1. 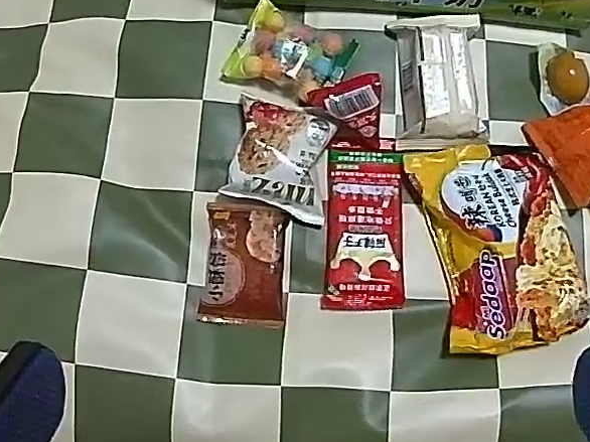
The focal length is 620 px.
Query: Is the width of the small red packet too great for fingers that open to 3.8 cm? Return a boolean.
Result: True
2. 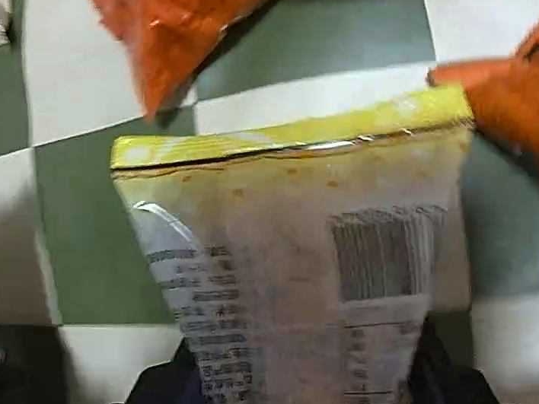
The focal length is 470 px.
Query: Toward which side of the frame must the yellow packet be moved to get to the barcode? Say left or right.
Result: Right.
